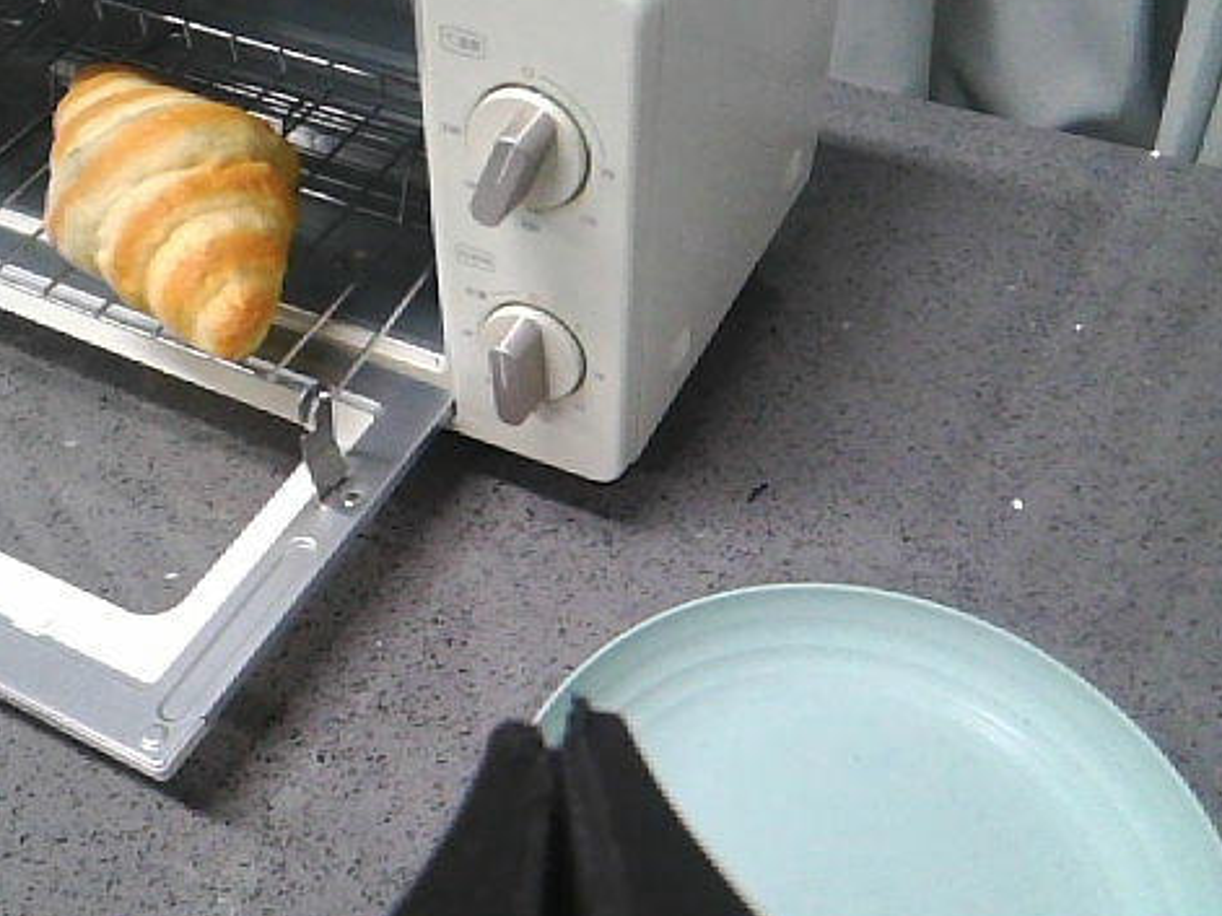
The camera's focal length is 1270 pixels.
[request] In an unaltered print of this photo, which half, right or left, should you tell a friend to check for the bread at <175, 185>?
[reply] Left.
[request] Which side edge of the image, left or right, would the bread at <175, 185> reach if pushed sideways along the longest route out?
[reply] Right.
